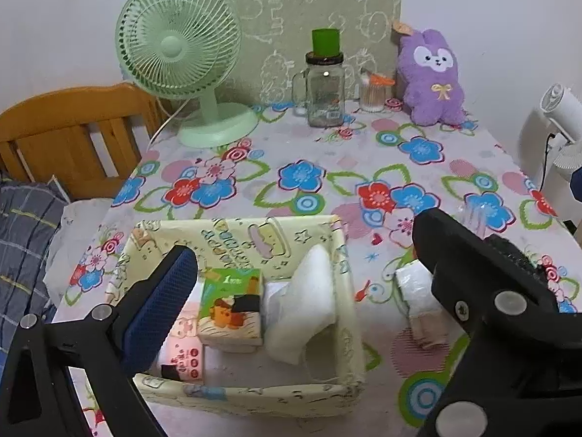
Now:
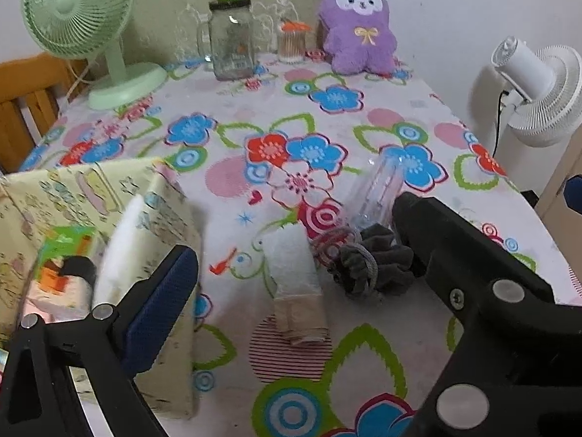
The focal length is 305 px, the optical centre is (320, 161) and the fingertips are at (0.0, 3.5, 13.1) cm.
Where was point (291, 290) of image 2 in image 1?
[422, 309]
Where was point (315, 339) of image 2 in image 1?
[440, 342]
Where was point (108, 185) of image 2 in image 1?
[282, 236]
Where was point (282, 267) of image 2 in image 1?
[415, 294]
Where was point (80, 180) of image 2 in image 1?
[251, 231]
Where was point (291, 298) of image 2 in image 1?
[422, 315]
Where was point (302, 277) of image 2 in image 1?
[429, 300]
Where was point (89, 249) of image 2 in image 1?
[258, 288]
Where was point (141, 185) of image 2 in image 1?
[314, 236]
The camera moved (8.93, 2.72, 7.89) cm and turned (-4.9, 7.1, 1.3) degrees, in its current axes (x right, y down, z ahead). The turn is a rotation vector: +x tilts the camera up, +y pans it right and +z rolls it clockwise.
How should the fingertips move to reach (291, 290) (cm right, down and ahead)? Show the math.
In image 1: (422, 309)
Lens distortion: too large to triangulate
Depth by eye ~ 20.1 cm
Right of the camera ~ -2.1 cm
Down from the camera ~ 9.1 cm
From the fingertips = (right, down, depth) - fingertips = (-2.1, 9.1, 20.1) - (0.0, 3.5, 13.1) = (-2.1, 5.6, 7.0) cm
Between the fingers? no
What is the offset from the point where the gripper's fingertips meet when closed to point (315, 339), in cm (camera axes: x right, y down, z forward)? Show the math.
In image 1: (440, 342)
Lens distortion: too large to triangulate
Depth by eye ~ 17.8 cm
Right of the camera ~ -0.3 cm
Down from the camera ~ 11.8 cm
From the fingertips = (right, down, depth) - fingertips = (-0.3, 11.8, 17.8) - (0.0, 3.5, 13.1) = (-0.3, 8.3, 4.7) cm
Between the fingers? no
